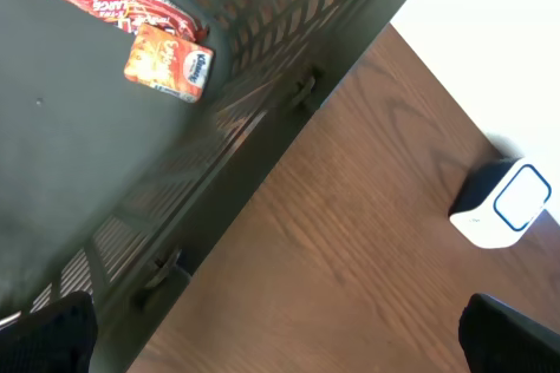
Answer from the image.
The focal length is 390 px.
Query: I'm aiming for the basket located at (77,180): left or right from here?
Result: left
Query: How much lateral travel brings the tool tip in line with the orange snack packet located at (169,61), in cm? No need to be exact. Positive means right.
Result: -10
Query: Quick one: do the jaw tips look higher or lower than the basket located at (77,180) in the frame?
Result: lower
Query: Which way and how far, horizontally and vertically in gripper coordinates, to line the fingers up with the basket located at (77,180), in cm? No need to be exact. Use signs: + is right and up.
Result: [-18, -9]
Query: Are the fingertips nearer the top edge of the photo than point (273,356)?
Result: yes
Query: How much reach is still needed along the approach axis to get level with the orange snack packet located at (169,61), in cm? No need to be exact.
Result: 31
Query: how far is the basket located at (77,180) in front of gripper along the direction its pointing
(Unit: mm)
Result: 247
